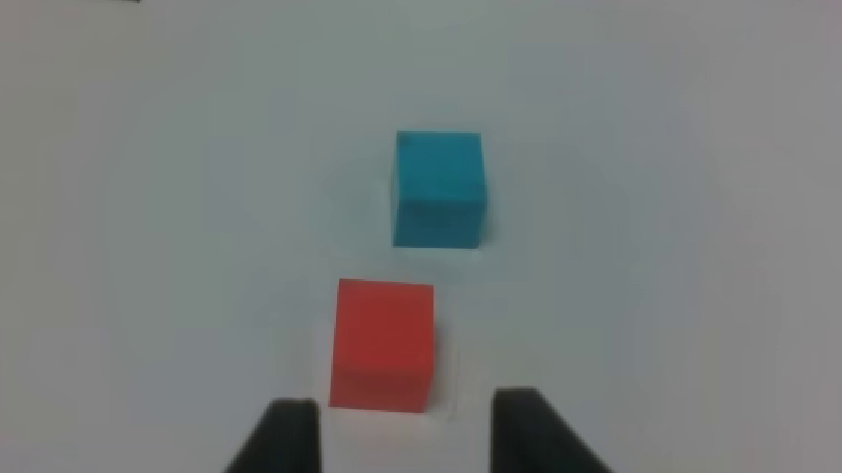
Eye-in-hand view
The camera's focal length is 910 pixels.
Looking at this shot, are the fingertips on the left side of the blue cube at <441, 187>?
Yes
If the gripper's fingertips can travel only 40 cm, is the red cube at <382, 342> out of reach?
No
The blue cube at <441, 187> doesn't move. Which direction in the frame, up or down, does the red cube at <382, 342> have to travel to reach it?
Up
